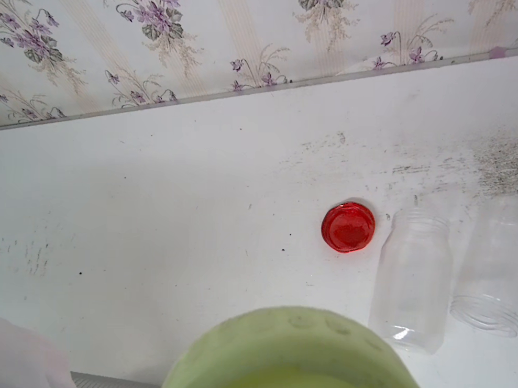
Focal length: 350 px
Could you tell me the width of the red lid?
about 66 mm
